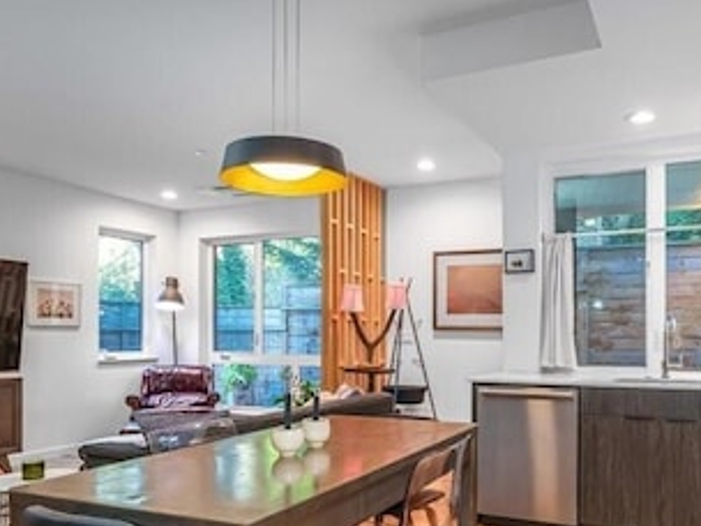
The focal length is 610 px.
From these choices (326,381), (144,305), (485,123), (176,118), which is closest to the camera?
(485,123)

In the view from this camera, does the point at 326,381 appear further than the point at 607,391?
Yes

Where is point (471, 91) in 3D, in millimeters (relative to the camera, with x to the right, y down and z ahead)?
(672, -895, 3301)

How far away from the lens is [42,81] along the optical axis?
4.26 m

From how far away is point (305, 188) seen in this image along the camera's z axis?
2799 mm

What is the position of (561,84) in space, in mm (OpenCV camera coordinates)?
(1102, -904, 3106)

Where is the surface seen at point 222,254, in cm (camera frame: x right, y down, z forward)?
(-149, -4, 796)

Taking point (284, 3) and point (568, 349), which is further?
point (568, 349)

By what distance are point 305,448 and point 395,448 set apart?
32cm

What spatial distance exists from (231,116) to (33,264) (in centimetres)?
300

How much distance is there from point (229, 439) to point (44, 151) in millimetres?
4189

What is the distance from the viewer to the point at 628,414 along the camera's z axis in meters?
3.07

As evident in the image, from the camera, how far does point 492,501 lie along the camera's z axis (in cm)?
348

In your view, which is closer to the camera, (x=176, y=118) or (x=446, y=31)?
(x=446, y=31)

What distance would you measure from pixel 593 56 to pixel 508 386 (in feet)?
6.07

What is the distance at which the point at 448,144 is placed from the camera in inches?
202

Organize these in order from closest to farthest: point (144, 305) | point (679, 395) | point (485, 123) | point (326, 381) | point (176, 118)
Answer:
point (679, 395)
point (485, 123)
point (176, 118)
point (326, 381)
point (144, 305)

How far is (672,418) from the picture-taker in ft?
9.58

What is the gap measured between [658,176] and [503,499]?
2332 millimetres

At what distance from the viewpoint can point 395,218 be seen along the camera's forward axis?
6668mm

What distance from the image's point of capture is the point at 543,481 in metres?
3.29

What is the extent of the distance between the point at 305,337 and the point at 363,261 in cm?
136

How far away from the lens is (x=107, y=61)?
3.90 metres
